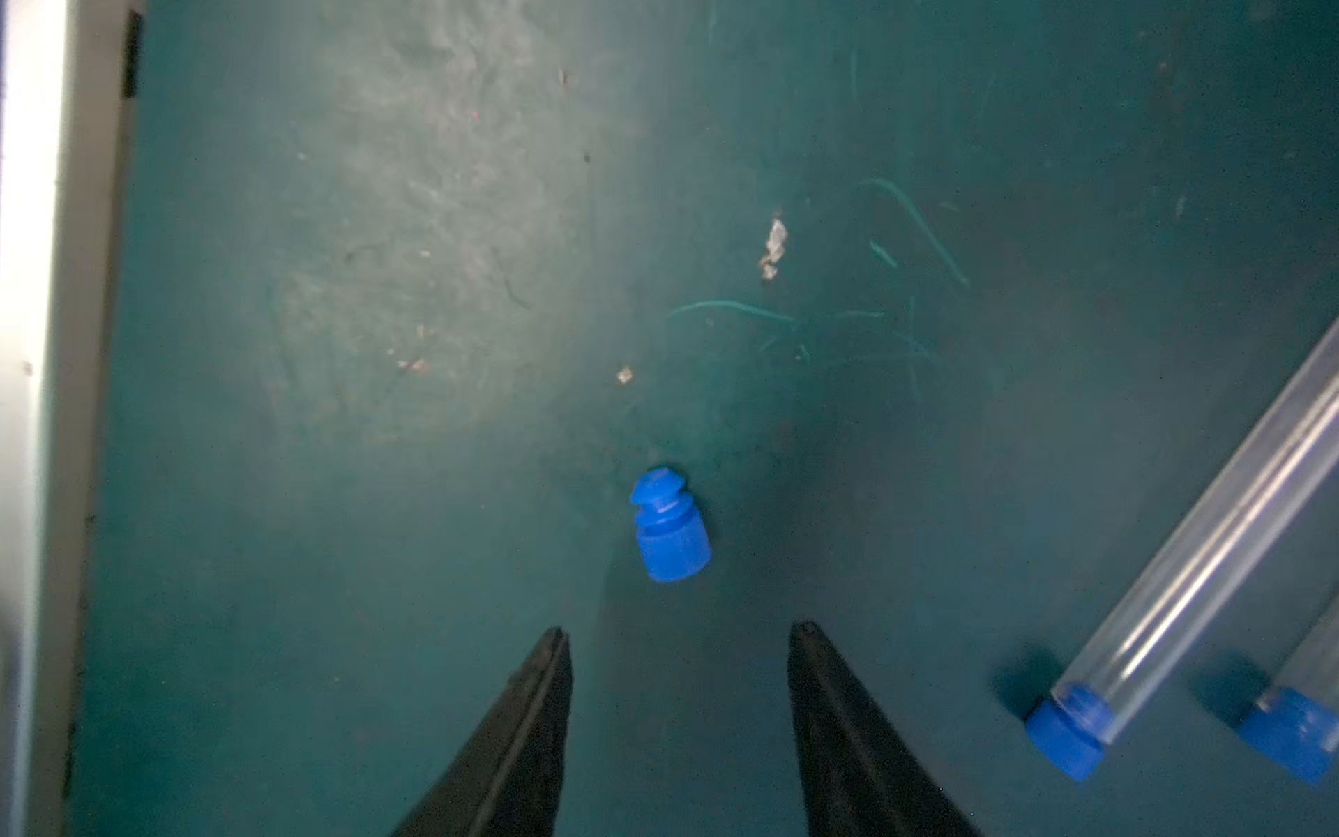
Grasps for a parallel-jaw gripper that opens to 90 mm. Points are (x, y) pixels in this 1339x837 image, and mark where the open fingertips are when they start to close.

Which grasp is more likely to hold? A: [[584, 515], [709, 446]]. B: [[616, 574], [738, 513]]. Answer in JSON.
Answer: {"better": "B", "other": "slips"}

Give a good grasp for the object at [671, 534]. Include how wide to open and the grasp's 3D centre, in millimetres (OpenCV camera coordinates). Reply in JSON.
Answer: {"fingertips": [[593, 550], [742, 494]], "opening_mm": 38, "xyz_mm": [0, 30, 114]}

